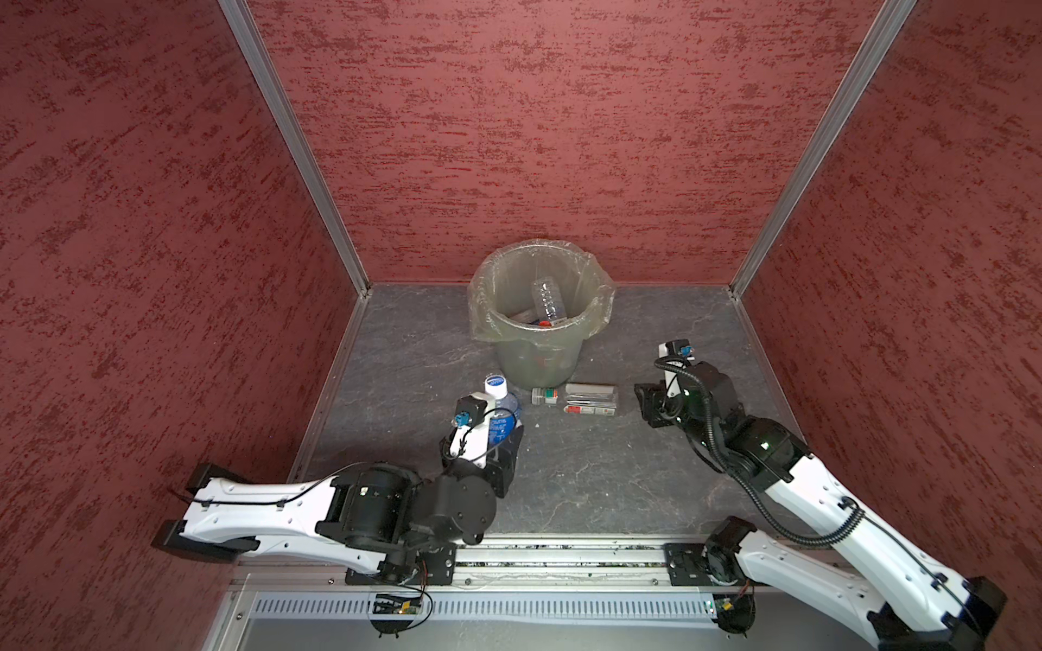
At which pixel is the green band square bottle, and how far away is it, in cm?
(579, 398), 99.0 cm
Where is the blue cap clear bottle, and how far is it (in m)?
(547, 304), 0.950 m
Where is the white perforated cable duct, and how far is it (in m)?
(446, 611), 0.720 m
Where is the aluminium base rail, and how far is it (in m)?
(523, 568), 0.769 m
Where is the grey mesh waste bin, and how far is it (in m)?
(563, 297), 0.982 m
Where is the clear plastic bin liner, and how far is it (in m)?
(563, 297), 0.982 m
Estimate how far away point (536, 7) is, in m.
0.711
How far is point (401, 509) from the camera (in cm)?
46.4
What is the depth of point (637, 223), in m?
1.078
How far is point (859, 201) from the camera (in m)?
0.814
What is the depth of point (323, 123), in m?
0.890
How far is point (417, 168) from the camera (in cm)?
96.3
